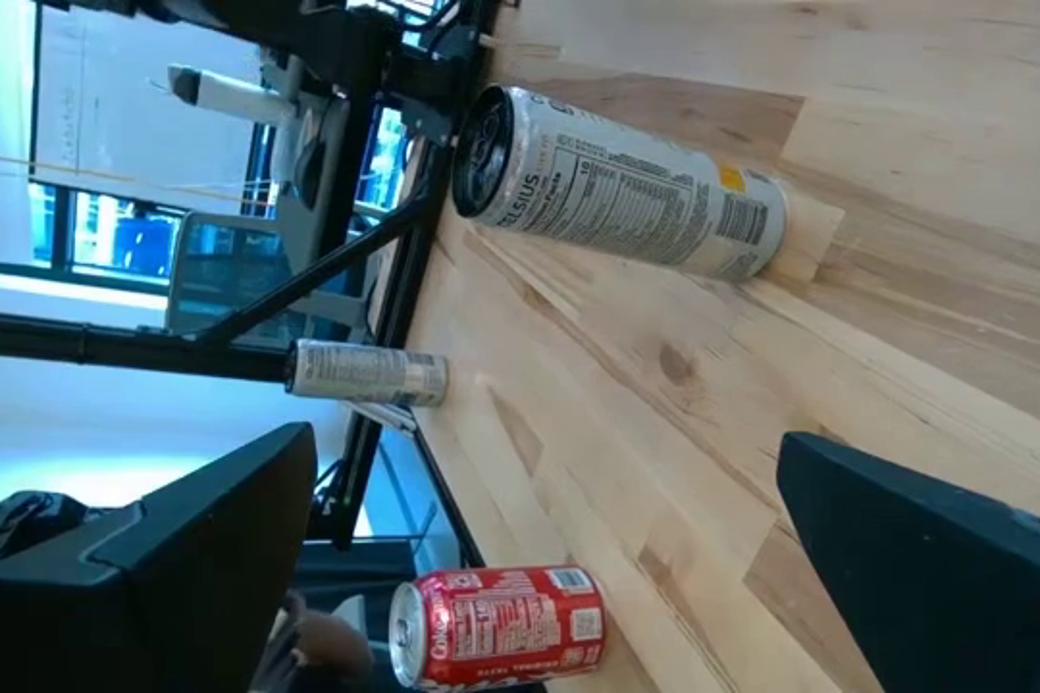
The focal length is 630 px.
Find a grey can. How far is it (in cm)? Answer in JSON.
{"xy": [565, 176], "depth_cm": 24.8}
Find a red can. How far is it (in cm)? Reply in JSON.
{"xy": [494, 628], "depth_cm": 34.8}
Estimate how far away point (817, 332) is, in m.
0.284
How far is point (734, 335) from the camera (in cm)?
32.7
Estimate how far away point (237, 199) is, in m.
2.756
